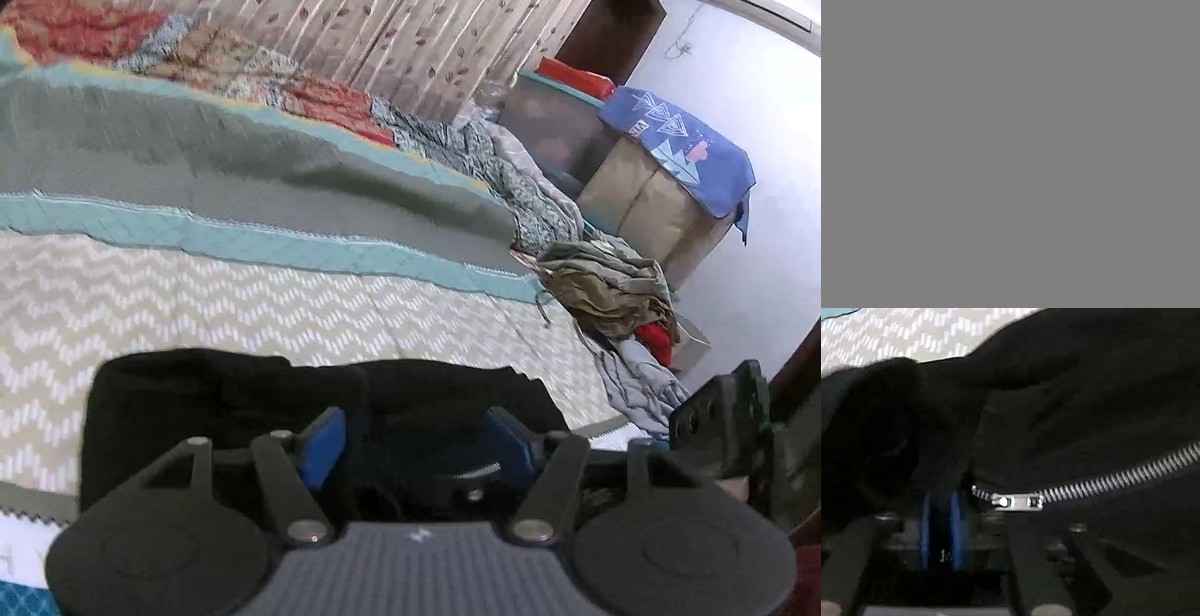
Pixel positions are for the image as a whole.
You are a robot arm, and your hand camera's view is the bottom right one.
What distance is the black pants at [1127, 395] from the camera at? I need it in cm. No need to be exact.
17 centimetres
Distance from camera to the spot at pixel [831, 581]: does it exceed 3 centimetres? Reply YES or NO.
YES
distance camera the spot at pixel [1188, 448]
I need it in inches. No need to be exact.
6 inches
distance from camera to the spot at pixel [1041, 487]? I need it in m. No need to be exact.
0.17 metres
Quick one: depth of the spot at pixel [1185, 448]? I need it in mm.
151 millimetres
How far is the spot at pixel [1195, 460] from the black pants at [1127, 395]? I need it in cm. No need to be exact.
4 centimetres
